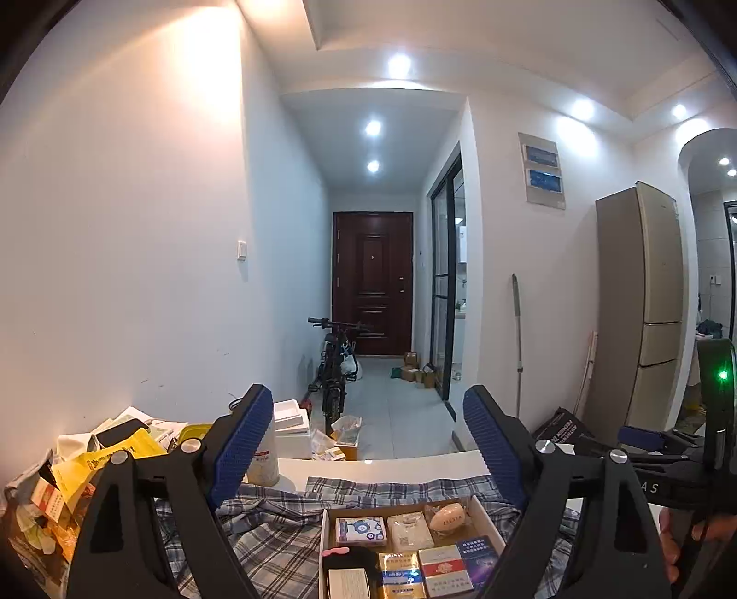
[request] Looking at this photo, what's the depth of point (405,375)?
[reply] It's 3.28 metres away.
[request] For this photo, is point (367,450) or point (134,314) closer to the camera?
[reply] The closer one is point (134,314).
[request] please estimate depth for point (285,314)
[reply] About 2.05 metres.
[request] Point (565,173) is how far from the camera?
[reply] Close to 1.41 metres.
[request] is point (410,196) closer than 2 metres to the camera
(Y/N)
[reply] N
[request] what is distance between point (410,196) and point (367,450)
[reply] ~3.55 metres
